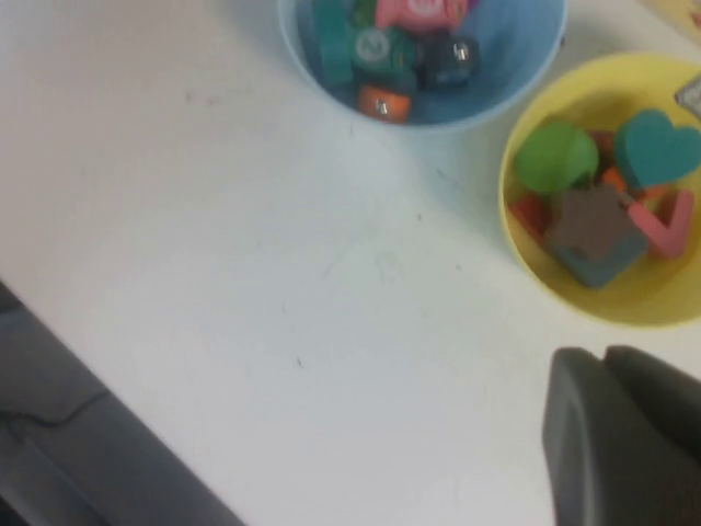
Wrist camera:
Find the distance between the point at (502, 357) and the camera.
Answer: 0.323 metres.
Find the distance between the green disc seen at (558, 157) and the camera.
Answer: 0.300 metres.
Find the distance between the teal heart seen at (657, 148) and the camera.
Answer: 0.291 metres.
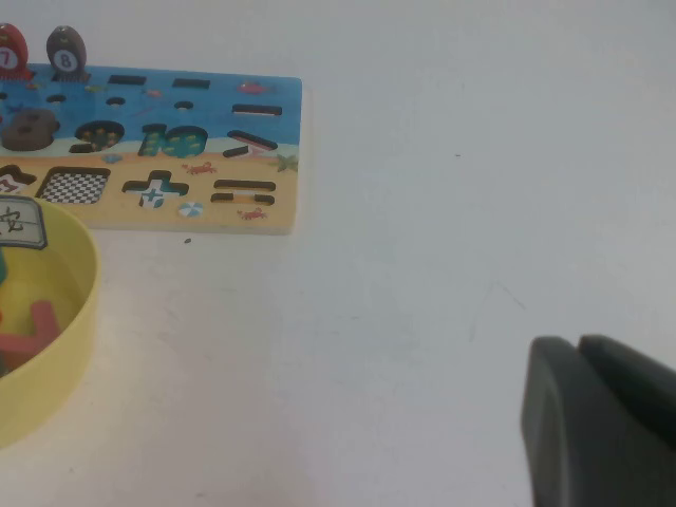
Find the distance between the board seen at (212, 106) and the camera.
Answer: 0.462 metres.
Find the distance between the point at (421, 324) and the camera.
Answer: 0.308 metres.
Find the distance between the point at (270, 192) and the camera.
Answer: 0.382 metres.
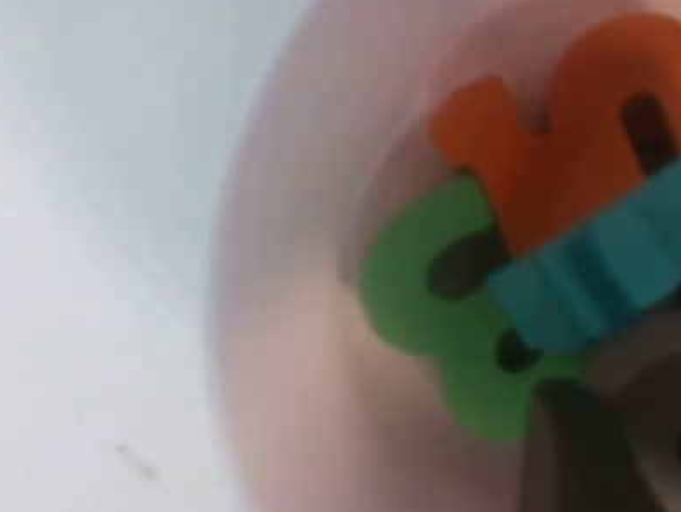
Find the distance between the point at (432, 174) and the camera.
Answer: 0.178 metres.
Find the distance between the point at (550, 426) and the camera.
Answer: 0.111 metres.
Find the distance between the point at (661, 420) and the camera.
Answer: 0.119 metres.
